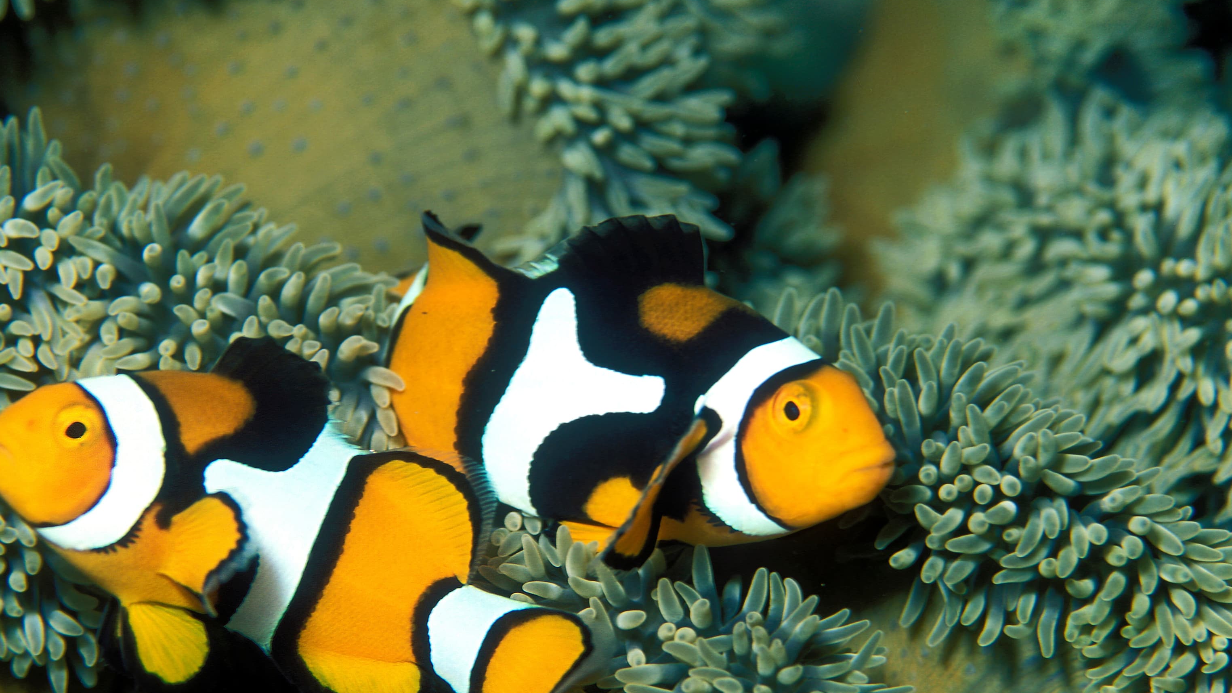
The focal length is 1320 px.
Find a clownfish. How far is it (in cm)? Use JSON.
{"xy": [276, 542], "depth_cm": 16.0}
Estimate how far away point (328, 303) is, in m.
0.186
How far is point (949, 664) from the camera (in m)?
0.181
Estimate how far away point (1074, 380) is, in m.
0.220
